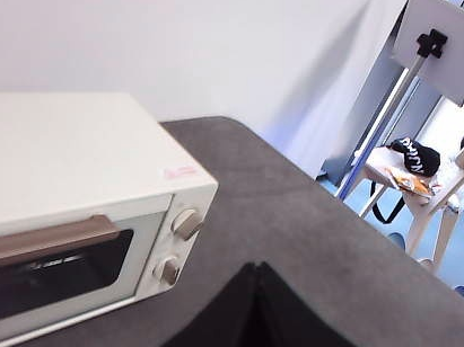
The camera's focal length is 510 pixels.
Input: Along the line the hand is pointing, how far ahead of the fingertips does the oven at pixel <34, 165> lie? No need to be exact.
Output: 0.35 m.
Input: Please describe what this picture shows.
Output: A white toaster oven with two knobs stands on a dark grey tabletop, with a pale chair holding some items visible in the background on the right.
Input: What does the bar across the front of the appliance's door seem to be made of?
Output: It seems to be made of brown wood or a wood-like material.
Input: For alignment with the oven at pixel <34, 165>, what lateral step should the arm take? No need to be exact.
Output: Left 0.21 m.
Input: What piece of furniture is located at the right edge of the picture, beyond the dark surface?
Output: A light-coloured chair
